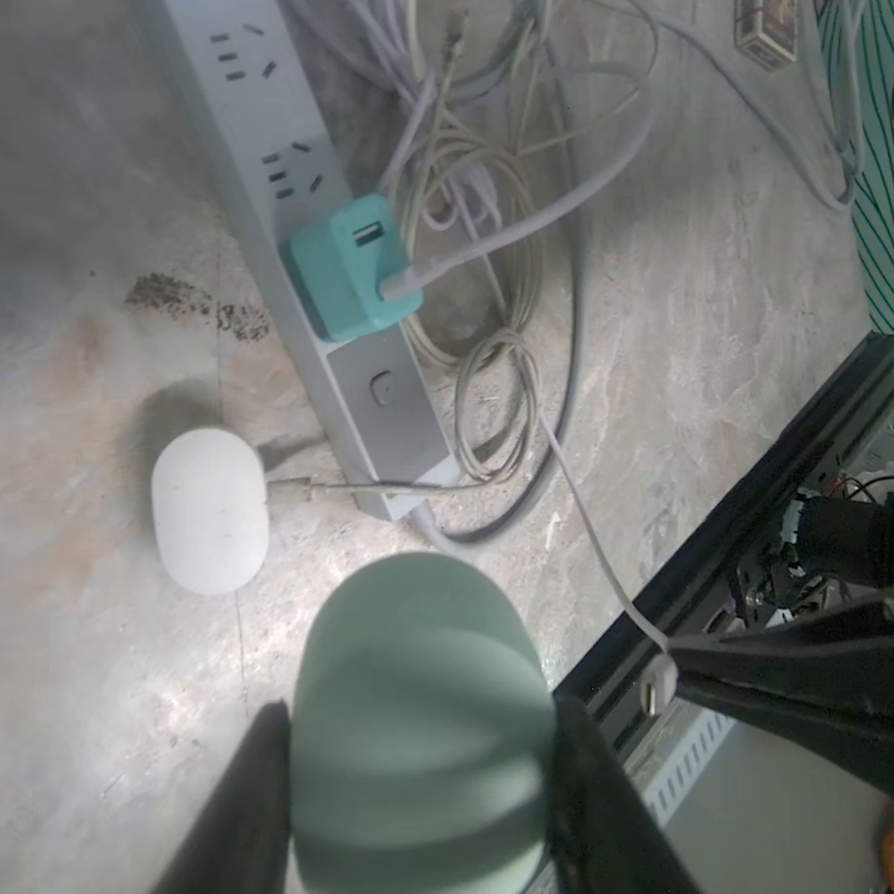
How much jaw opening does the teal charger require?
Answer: 0.041 metres
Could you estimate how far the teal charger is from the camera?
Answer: 0.189 metres
